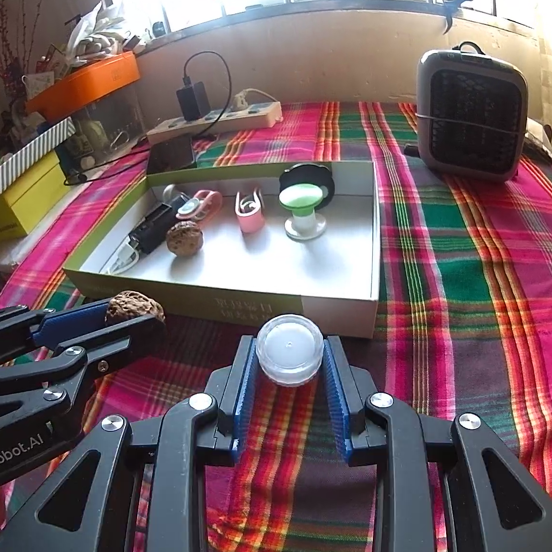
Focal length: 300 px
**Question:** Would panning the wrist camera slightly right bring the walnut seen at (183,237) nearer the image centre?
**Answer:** no

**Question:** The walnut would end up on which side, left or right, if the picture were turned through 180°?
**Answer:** right

